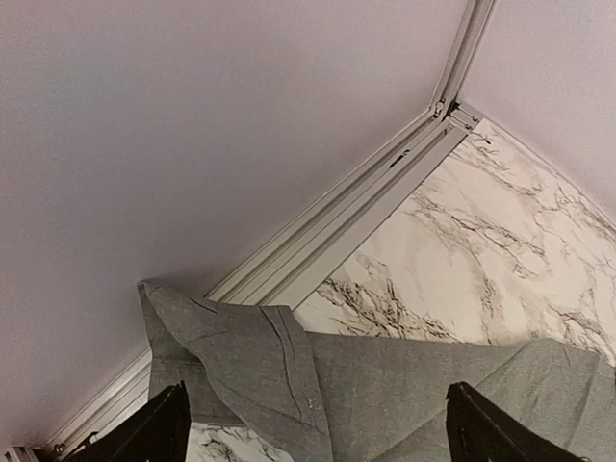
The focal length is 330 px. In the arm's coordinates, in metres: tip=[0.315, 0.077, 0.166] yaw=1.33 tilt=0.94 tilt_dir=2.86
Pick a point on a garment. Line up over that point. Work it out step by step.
Garment: pixel (325, 397)
Going straight down, the gripper lands at: (307, 405)
Offset right in the picture ≈ 0.015 m
Offset up in the picture ≈ 0.007 m
Picture right, in the arm's axes = (cos(yaw), sin(yaw)) = (cos(1.33), sin(1.33)) = (0.238, 0.971)
Picture up, in the arm's axes = (-sin(yaw), cos(yaw)) = (-0.971, 0.238)
Move = offset right · picture right + offset up · picture up = 0.015 · (0.238, 0.971) + 0.007 · (-0.971, 0.238) = (-0.003, 0.016) m
New position = tip + move = (0.315, 0.077) + (-0.003, 0.016) = (0.312, 0.093) m
Length of the move = √((-0.003)² + 0.016²) = 0.016 m
Lined up before the move (within 0.02 m)? 0.016 < 0.02, so yes
